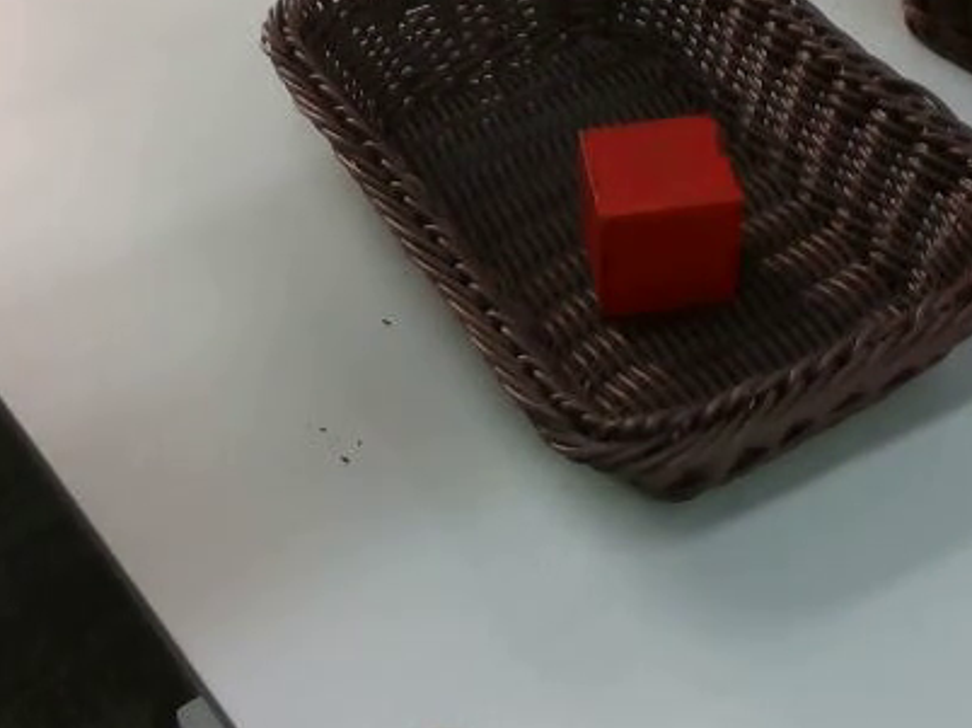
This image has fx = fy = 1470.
The red cube sits 0.504 m from the camera.
For the red cube, the width is 0.055 m.
